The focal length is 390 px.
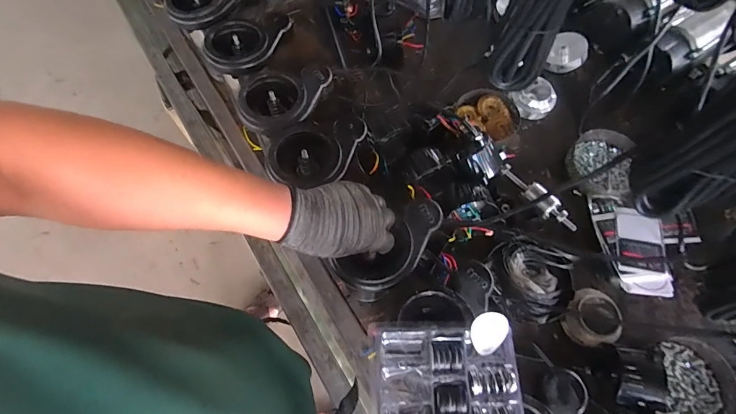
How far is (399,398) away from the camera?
0.37m

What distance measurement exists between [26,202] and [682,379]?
87.9 centimetres

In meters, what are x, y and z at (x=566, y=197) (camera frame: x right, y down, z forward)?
(0.387, -0.019, 0.770)

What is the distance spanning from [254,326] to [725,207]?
0.91 metres

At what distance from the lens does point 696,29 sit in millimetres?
836

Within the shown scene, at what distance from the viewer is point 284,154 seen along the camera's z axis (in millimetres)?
629

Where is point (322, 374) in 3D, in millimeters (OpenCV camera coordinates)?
(-73, 270, 638)

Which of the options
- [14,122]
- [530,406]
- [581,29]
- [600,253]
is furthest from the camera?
[581,29]

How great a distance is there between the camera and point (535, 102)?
832mm

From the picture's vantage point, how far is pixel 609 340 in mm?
624

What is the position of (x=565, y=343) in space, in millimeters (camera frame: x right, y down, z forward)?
(327, 226, 652)

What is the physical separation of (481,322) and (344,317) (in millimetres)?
338

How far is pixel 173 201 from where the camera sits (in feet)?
1.21

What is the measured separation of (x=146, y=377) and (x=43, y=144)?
0.19m

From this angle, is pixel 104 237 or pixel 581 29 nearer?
pixel 581 29

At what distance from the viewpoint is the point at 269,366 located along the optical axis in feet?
1.25

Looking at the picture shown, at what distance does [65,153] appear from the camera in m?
0.31

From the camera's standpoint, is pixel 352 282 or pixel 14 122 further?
pixel 352 282

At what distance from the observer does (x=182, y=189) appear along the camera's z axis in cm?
37.1

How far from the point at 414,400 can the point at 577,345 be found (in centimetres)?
41.0

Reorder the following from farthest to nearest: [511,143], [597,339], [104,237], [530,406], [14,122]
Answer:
[104,237], [511,143], [597,339], [530,406], [14,122]

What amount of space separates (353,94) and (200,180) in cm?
53.7

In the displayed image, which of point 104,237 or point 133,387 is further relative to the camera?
point 104,237
